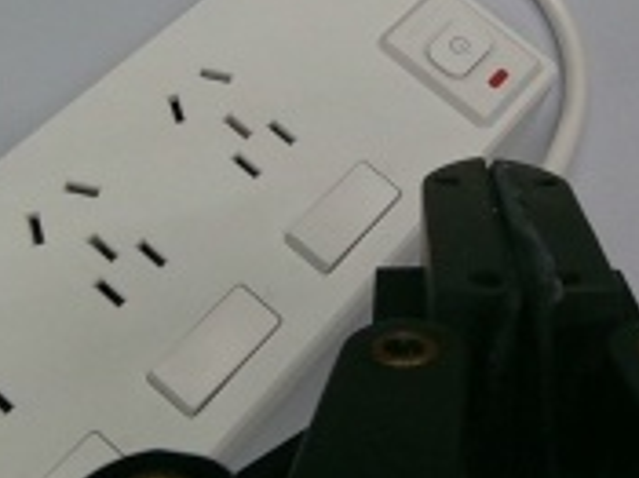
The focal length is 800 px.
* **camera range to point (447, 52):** 0.213 m.
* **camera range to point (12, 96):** 0.231 m.
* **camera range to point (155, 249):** 0.192 m.
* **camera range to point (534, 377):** 0.081 m.
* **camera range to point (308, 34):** 0.215 m.
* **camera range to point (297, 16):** 0.217 m.
